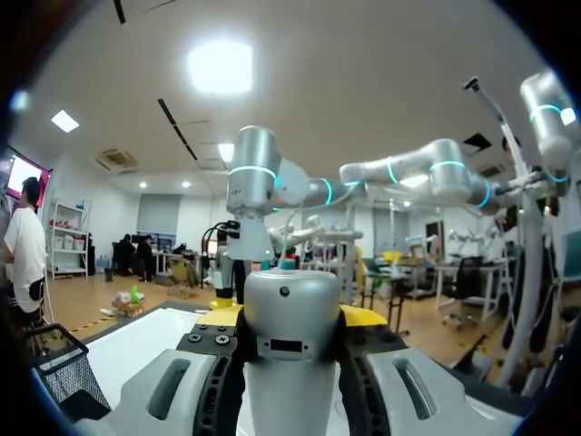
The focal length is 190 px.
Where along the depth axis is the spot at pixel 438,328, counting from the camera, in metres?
1.64 metres
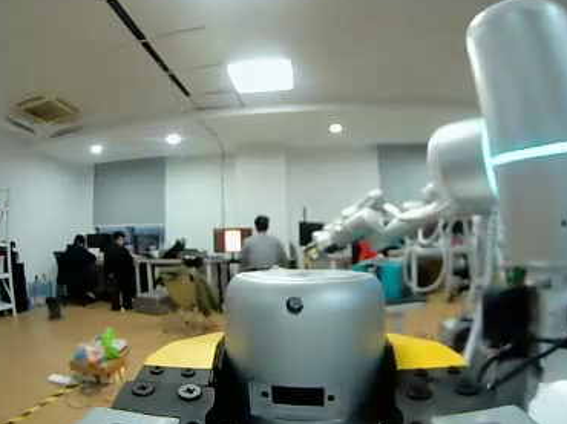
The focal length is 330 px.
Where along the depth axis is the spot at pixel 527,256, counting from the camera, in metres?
0.17 metres
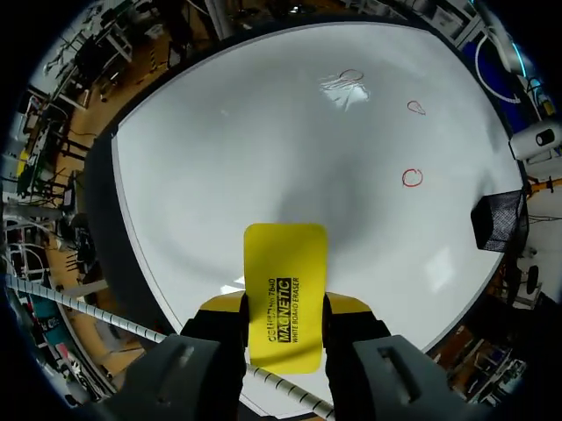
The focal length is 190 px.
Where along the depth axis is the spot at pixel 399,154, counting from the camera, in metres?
0.19 metres
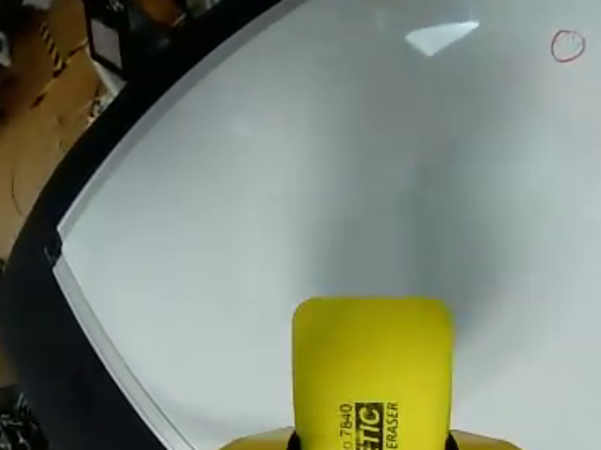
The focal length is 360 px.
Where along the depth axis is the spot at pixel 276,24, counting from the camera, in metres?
0.22 metres
